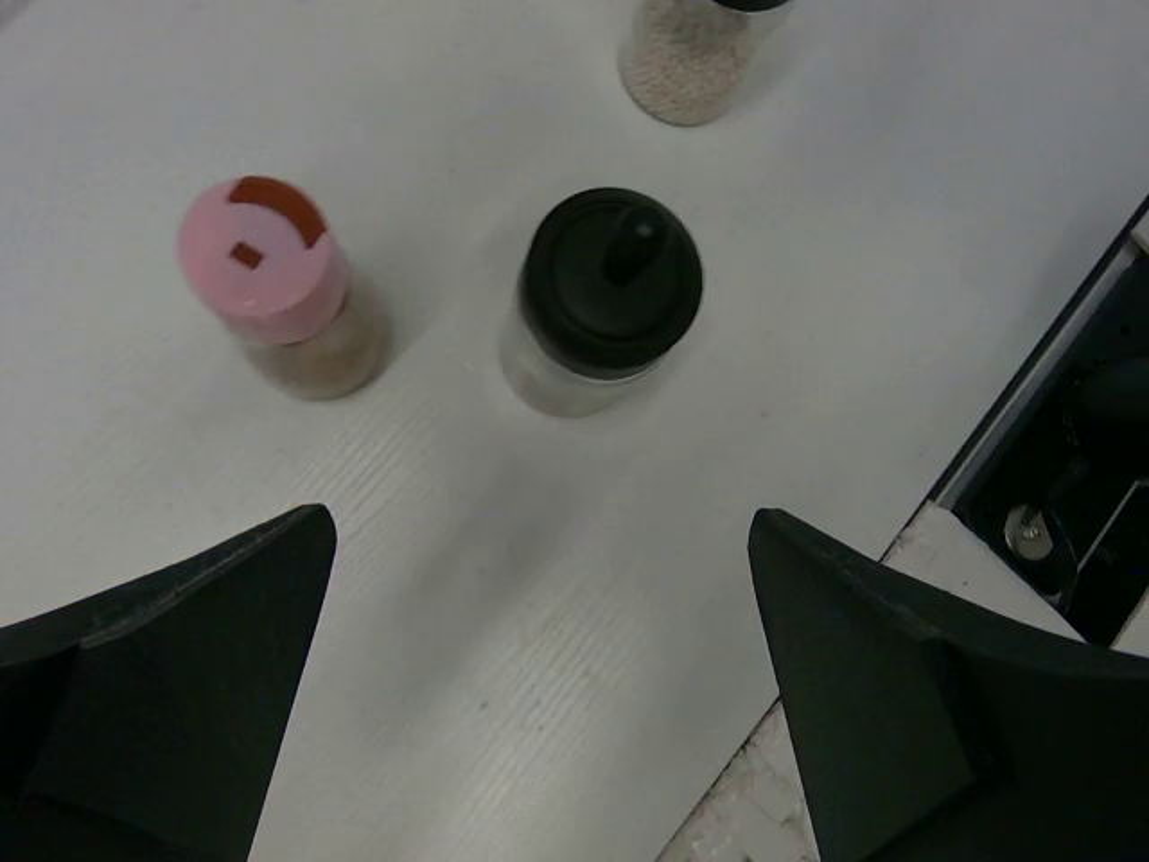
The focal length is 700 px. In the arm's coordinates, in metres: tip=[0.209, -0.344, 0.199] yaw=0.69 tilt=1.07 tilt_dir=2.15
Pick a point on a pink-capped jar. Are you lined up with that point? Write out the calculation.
Pink-capped jar: at (284, 288)
Spot straight below the gripper: (480, 546)
Error right in the picture ≈ -0.071 m
Error up in the picture ≈ 0.076 m
Picture right, in the arm's axes = (cos(yaw), sin(yaw)) = (cos(0.69), sin(0.69)) = (0.771, 0.637)
Picture up, in the arm's axes = (-sin(yaw), cos(yaw)) = (-0.637, 0.771)
Move = error right · picture right + error up · picture up = -0.071 · (0.771, 0.637) + 0.076 · (-0.637, 0.771) = (-0.103, 0.013) m
New position = tip + move = (0.209, -0.344) + (-0.103, 0.013) = (0.106, -0.331) m
Length of the move = √((-0.103)² + 0.013²) = 0.104 m
Lined up (within 0.02 m)? 0.104 ≥ 0.02, so no
